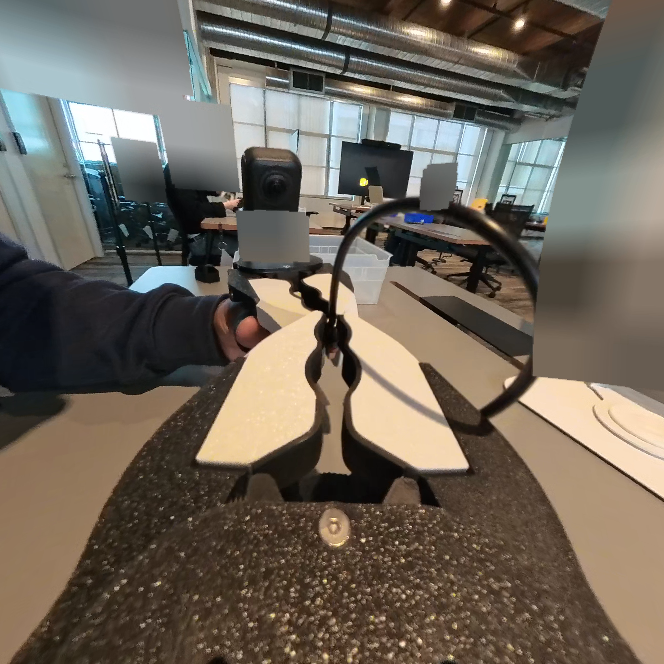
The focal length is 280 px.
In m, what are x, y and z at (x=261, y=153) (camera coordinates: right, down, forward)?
(-0.051, -0.129, 0.201)

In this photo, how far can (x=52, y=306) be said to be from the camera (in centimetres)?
26.8

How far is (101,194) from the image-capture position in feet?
12.201

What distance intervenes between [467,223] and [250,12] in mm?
5190

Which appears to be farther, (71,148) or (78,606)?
(71,148)

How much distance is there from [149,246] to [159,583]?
5.217 metres

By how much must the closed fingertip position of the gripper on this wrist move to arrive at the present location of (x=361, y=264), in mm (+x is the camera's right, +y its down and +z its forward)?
(54, -116, 363)

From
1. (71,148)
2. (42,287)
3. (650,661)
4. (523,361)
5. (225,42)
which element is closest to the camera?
(650,661)

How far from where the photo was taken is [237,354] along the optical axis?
0.875 ft

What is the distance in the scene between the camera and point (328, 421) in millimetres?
272

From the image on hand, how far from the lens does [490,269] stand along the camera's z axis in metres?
4.520

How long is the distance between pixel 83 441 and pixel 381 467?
280 mm

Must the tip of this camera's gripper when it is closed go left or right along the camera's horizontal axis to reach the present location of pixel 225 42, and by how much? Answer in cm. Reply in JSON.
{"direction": "left", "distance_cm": 150.2}

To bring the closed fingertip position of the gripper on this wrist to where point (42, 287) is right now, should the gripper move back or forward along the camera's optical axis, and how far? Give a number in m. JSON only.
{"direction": "forward", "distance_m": 0.125}

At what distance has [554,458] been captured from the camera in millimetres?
252

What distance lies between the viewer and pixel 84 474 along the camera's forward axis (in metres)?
0.207

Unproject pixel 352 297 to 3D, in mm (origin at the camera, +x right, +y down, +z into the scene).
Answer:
(13, -23, 185)

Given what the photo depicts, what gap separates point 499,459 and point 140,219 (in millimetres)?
5342

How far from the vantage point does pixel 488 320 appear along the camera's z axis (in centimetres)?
54.2

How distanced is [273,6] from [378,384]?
517.8 centimetres

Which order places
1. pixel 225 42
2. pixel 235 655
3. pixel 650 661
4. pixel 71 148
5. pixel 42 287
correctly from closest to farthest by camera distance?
1. pixel 235 655
2. pixel 650 661
3. pixel 42 287
4. pixel 71 148
5. pixel 225 42

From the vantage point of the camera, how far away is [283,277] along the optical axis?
0.223m

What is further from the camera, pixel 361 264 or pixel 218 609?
pixel 361 264

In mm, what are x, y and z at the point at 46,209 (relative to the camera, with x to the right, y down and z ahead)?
(-2720, -1165, 2654)

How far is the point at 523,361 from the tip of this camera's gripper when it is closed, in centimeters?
38.3

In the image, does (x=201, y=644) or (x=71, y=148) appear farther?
(x=71, y=148)
